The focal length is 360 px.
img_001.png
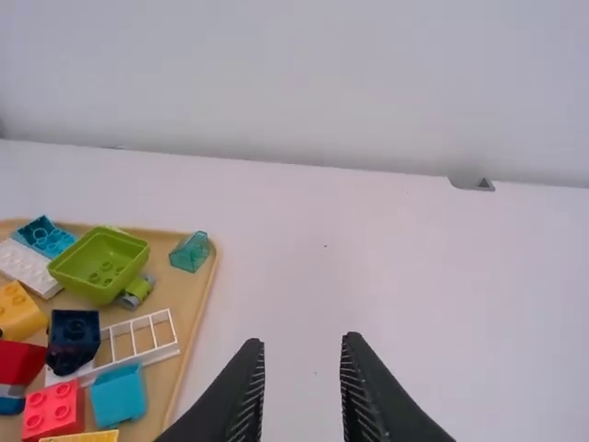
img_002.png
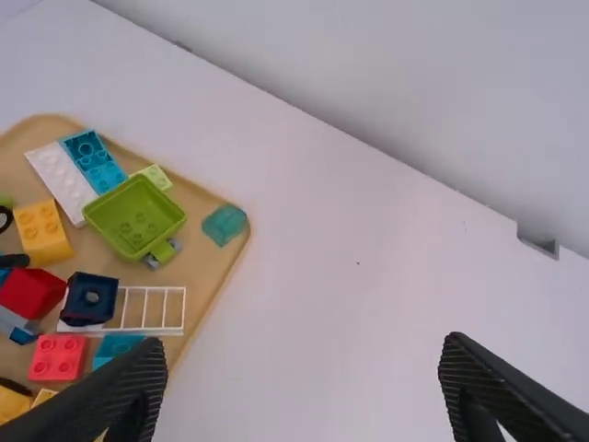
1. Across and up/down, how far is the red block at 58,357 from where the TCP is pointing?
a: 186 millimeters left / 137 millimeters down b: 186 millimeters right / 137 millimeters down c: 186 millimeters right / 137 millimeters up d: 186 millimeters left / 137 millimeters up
a: 186 millimeters left / 137 millimeters down
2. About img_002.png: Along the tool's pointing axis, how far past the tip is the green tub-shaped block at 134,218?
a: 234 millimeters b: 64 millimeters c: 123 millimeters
a: 234 millimeters
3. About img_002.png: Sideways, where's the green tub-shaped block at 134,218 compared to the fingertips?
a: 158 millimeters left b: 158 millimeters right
a: 158 millimeters left
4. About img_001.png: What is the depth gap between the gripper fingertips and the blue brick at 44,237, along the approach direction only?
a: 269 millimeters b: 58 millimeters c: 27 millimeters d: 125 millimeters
a: 269 millimeters
